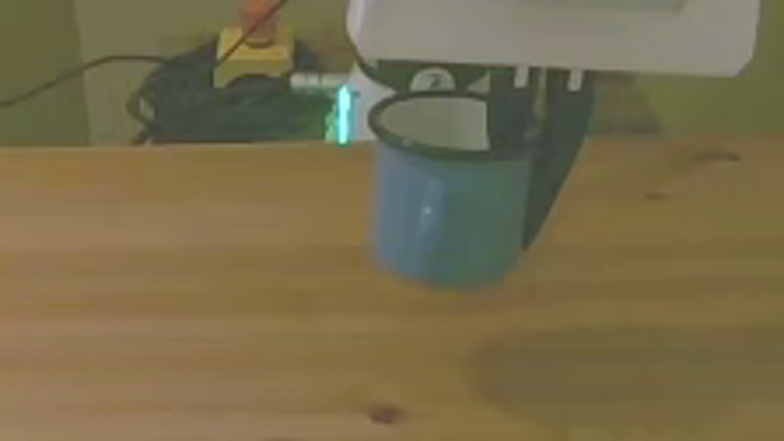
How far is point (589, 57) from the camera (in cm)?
66.9
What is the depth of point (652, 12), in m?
0.662
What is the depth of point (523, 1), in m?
0.658
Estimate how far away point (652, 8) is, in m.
0.661
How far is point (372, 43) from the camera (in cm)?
66.3
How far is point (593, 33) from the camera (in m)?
0.664
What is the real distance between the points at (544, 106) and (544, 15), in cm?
4.8
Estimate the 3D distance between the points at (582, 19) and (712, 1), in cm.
6.2
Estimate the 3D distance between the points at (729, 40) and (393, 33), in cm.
16.4
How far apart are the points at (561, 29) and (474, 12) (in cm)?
4.4
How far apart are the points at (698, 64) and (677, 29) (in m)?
0.022
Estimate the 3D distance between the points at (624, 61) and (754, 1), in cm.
6.6
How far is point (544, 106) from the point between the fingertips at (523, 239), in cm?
7.6
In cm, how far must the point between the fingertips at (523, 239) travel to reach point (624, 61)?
10.8
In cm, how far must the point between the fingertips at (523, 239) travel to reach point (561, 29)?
11.7
